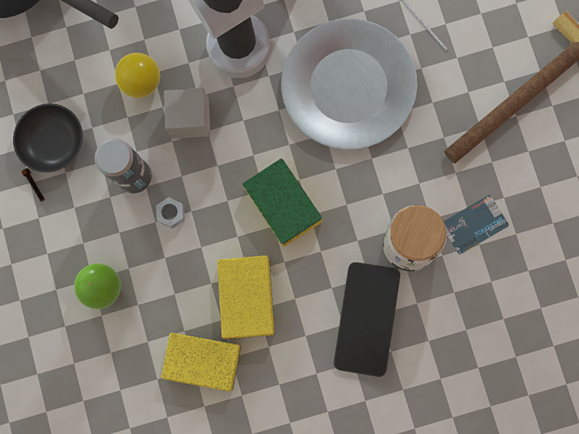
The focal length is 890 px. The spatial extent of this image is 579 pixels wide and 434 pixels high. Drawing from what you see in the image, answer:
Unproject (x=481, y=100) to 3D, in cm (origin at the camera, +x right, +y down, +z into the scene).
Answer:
(28.7, -17.5, 132.3)

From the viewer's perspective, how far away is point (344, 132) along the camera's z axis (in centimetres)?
131.6

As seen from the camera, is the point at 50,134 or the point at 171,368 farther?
the point at 50,134

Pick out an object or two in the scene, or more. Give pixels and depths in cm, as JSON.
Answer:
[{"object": "bowl", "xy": [48, 137], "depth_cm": 134.3}, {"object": "ball", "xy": [137, 75], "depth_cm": 128.8}]

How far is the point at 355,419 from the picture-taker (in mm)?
1260

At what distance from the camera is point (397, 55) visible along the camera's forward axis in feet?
4.351

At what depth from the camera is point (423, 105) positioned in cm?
132.6

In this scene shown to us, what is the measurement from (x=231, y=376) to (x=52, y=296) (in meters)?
0.295

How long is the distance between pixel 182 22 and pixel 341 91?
0.270 metres

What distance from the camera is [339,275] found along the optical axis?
4.242 ft

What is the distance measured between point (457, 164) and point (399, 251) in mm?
216

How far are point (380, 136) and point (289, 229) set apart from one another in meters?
0.195

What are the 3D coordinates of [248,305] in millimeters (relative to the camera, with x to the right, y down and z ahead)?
(-58, 126, 1261)

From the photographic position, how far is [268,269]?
1.269 metres

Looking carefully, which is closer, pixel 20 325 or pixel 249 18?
pixel 249 18

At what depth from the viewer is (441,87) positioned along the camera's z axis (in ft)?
4.362

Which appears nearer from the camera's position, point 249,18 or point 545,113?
point 249,18

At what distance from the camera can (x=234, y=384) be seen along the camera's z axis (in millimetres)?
1276
